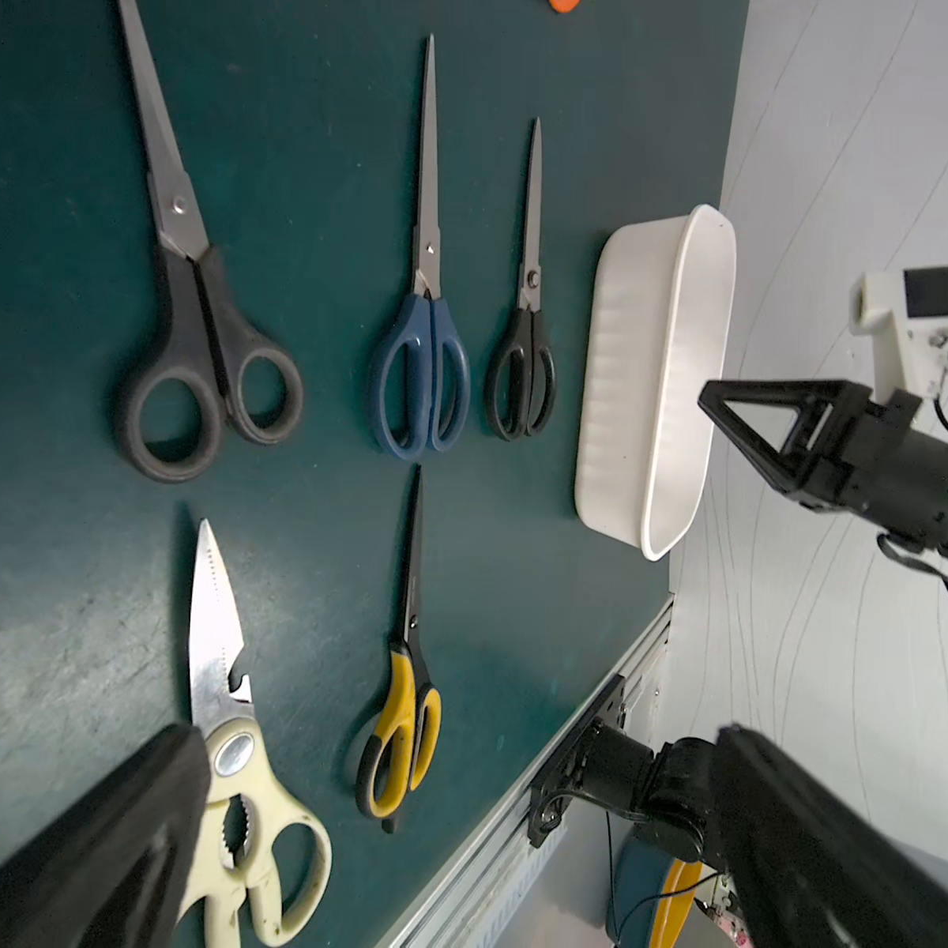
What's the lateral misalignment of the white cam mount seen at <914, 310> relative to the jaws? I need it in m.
0.266 right

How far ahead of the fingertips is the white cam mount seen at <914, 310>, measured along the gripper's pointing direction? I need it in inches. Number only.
9.9

